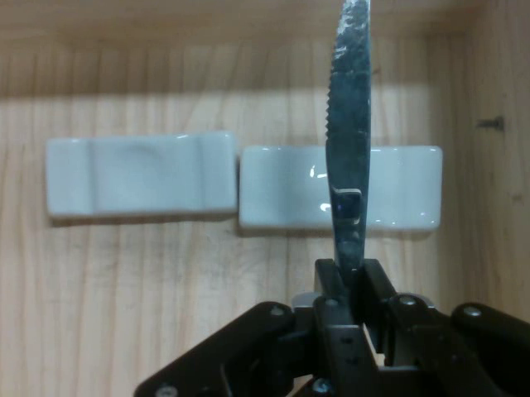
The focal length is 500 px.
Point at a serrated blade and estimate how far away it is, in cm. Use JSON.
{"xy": [350, 80], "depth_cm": 16.3}
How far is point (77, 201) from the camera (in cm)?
28.1
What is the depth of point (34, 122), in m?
0.308
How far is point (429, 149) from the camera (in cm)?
26.6
